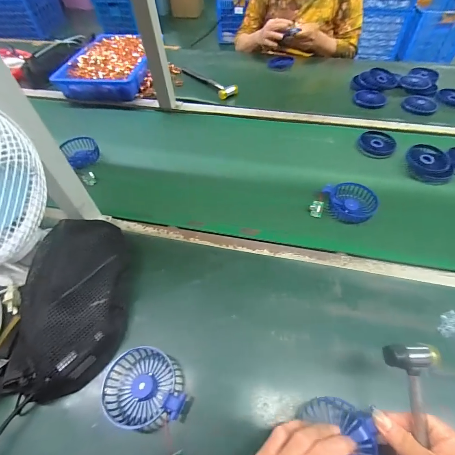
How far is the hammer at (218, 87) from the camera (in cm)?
85.1
